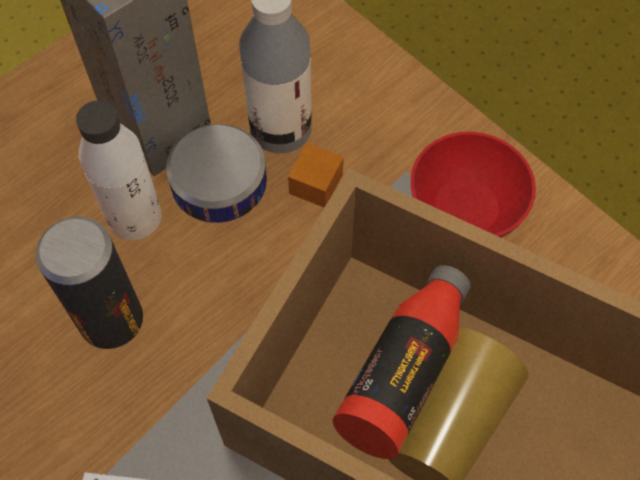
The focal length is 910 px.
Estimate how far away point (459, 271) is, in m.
0.66
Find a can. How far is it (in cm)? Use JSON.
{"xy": [217, 173], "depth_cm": 77.5}
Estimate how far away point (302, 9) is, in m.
0.90
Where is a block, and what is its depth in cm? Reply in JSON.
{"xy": [315, 175], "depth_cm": 78.0}
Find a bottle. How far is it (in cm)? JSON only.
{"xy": [277, 76], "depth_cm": 72.6}
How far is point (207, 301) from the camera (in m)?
0.76
